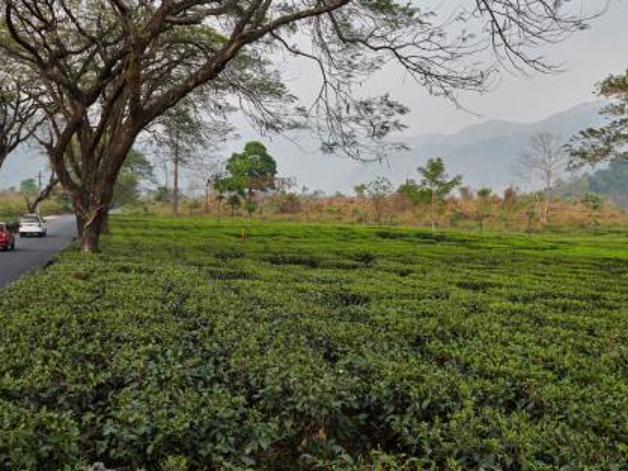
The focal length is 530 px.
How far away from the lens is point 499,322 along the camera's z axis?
7.44 meters

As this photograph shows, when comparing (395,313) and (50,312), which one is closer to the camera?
(50,312)

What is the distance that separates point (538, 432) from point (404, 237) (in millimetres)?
28366

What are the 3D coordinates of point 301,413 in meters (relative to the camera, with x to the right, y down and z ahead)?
(-0.09, 1.38, 4.11)

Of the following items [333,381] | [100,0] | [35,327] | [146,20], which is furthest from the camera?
[100,0]

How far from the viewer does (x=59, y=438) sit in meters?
3.11

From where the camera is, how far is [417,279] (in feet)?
40.2

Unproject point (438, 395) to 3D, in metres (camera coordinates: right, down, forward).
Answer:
(1.03, 1.31, 4.31)

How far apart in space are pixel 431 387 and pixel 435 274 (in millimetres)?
8874

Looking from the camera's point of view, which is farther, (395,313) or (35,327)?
(395,313)

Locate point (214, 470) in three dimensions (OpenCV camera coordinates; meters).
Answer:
(-0.64, 1.52, 3.44)

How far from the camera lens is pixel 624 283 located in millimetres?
13212

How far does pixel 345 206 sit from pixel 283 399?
60897 mm

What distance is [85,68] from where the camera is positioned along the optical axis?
15.9 metres

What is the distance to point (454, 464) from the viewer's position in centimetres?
314

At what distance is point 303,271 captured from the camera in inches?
506

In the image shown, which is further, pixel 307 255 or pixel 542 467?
pixel 307 255

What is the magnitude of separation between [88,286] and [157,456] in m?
5.56

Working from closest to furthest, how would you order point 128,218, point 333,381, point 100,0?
point 333,381
point 100,0
point 128,218

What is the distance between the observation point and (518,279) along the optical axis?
1295 centimetres

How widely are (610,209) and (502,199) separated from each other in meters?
14.2

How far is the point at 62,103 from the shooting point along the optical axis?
55.0 ft

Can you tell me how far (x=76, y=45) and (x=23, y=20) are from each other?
5.77 metres
